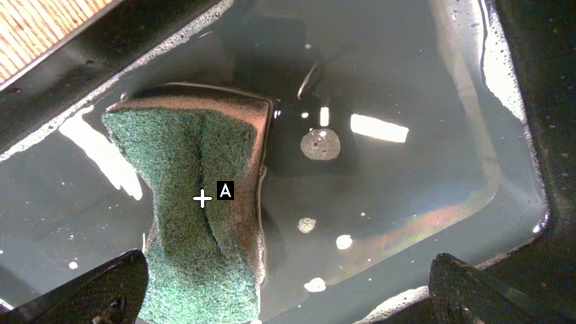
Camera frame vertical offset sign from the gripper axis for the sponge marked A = up
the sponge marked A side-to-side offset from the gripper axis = 29 mm left
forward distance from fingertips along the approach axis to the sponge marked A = 16 mm
